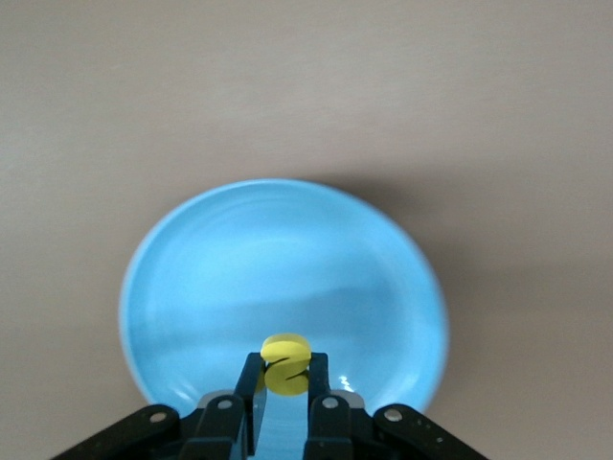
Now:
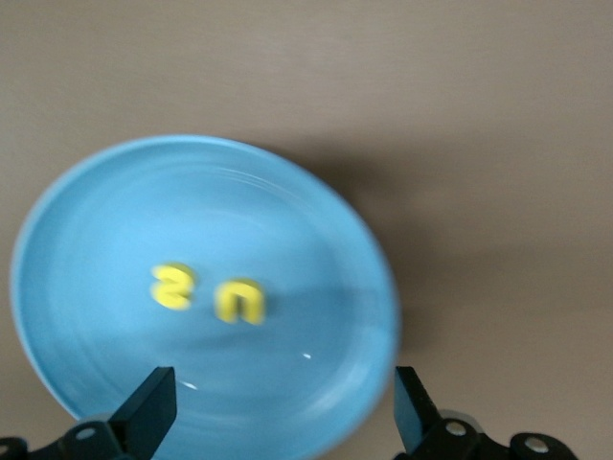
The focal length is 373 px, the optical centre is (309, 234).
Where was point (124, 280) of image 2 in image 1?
[209, 294]
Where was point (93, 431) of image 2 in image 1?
on the gripper
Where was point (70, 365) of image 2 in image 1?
[157, 366]
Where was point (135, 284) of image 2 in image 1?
[219, 298]
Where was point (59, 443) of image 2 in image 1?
on the gripper
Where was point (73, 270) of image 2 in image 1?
[169, 284]
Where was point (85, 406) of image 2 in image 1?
[167, 403]
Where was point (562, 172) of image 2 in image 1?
[593, 220]
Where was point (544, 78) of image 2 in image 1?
[579, 141]
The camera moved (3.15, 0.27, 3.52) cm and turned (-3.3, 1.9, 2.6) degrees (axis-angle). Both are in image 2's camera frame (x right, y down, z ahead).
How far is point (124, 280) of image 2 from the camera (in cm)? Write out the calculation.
Match in image 1: (209, 294)
Lens distortion: small
Without the rotation = (209, 294) rotated by (3.3, -1.9, -2.6) degrees = (199, 277)
Shift in x = 199 − 124 = 75 px
Pixels from centre = 199 − 309 = -110 px
Depth = (focal length × move right − pixels from centre × move ahead) / shift = (373 × 3.15 − (-110) × 3.52) / 75 = (1174.95 − (-387.2)) / 75 = 1562.15 / 75 = 20.8 cm
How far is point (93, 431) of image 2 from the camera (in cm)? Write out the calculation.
Match in image 1: it moves with the camera, so can't triangulate
Estimated depth ≈ 10.4 cm
